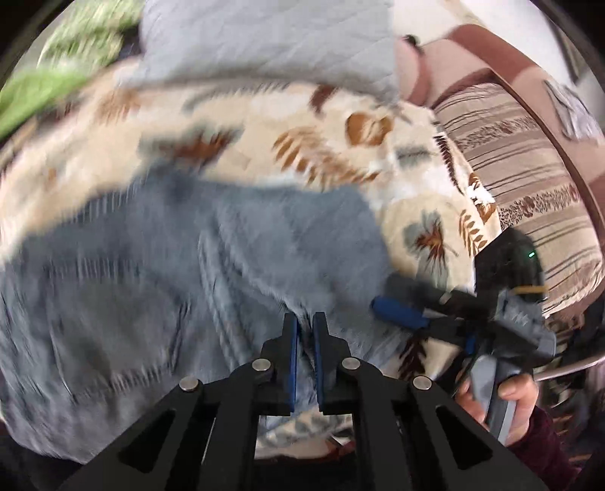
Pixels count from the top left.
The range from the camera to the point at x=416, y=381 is 6.9 cm.
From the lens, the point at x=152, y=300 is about 15.6 cm away.
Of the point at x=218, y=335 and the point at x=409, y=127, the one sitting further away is the point at x=409, y=127.
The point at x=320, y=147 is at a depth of 32.8 cm.
